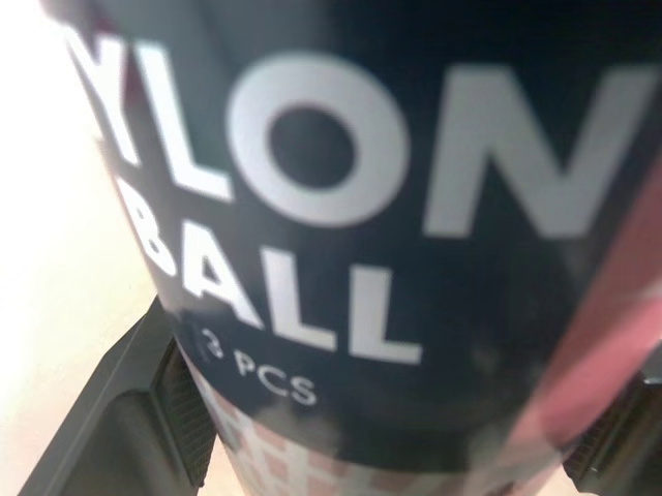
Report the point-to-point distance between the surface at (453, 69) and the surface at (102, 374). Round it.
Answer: Approximately 6 centimeters
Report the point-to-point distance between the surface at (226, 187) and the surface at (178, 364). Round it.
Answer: Approximately 3 centimeters
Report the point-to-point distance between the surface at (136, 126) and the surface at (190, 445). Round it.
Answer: Approximately 5 centimeters
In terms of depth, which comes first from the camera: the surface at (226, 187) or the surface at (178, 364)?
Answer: The surface at (226, 187)
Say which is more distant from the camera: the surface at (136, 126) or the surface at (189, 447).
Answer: The surface at (189, 447)
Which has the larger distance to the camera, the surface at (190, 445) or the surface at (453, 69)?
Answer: The surface at (190, 445)
